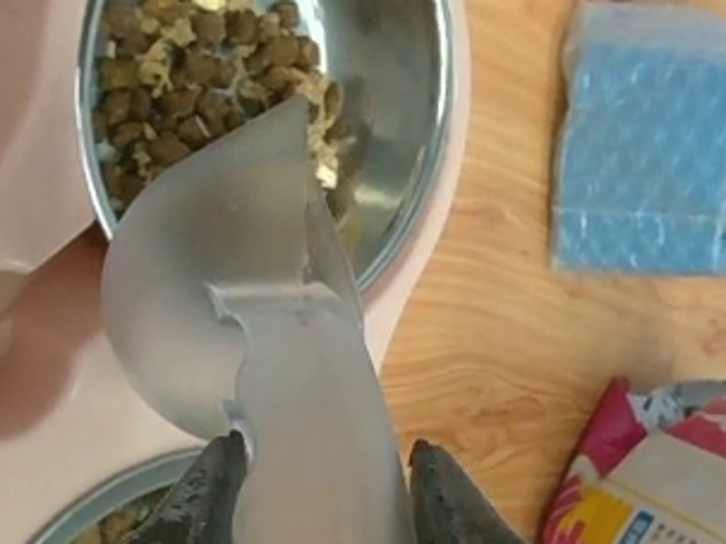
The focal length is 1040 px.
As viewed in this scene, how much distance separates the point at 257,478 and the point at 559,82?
32.4 cm

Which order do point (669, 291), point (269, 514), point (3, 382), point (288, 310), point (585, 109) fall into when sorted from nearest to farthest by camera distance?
point (269, 514)
point (288, 310)
point (3, 382)
point (585, 109)
point (669, 291)

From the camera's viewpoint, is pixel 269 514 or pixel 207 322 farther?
pixel 207 322

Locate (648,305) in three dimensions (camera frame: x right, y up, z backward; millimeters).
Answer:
(141, -17, -518)

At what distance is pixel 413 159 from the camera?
294mm

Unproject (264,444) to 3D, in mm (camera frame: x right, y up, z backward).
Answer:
(-14, -24, -143)

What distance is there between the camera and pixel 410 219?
0.957 ft

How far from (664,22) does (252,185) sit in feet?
0.926

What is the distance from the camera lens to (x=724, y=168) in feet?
1.285

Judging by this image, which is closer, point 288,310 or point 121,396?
point 288,310

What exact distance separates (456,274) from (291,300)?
226 millimetres

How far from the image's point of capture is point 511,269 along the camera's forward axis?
422 mm

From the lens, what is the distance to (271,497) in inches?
5.22

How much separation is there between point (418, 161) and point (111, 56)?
0.092 meters

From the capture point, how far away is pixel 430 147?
0.294 m

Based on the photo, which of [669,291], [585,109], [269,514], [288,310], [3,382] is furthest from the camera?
[669,291]

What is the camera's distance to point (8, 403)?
20.6cm

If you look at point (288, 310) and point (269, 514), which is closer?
point (269, 514)

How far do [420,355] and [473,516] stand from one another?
10.63 inches

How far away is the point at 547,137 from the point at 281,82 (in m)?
0.177

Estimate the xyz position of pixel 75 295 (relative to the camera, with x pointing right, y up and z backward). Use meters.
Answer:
(-0.060, -0.005, -0.216)

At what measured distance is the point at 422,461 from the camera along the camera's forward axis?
13.5 centimetres

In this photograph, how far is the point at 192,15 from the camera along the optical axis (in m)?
0.257
